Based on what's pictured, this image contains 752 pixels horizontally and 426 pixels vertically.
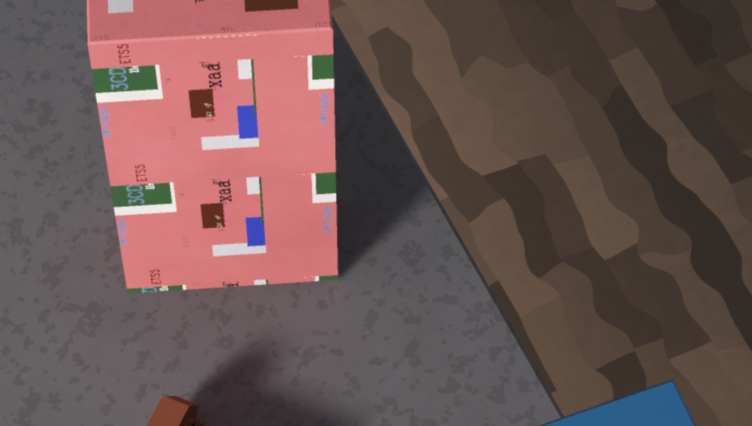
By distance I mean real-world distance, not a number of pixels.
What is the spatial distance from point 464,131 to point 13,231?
3.080 ft

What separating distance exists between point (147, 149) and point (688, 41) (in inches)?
43.89

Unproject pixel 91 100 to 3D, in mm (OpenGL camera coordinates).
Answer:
(-120, 47, -1122)

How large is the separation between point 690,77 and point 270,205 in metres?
1.05

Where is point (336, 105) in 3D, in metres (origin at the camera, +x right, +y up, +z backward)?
(-0.017, 0.045, -1.121)

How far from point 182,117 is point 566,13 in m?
1.12

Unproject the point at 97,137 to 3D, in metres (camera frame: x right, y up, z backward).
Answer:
(-0.116, 0.032, -1.113)

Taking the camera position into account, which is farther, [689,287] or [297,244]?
[689,287]

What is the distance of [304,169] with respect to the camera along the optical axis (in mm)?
1003

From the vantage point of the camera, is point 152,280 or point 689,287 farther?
point 689,287

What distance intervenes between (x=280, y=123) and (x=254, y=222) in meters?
0.07

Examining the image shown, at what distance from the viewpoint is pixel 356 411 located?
1.05 m

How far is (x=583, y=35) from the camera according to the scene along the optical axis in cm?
204.5

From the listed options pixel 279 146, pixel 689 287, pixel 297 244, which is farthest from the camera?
pixel 689 287

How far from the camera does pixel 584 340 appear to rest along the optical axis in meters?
1.91

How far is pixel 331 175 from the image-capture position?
1007 millimetres

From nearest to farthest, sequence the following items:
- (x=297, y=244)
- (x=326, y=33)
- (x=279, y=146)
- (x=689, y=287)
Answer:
(x=326, y=33) < (x=279, y=146) < (x=297, y=244) < (x=689, y=287)

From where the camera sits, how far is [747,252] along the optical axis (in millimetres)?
1948

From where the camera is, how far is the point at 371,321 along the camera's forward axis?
1.07m

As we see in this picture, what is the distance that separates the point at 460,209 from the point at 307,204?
946 millimetres

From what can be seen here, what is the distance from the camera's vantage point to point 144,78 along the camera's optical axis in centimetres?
94.1

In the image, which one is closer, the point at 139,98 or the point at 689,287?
the point at 139,98

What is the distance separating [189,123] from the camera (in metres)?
0.97
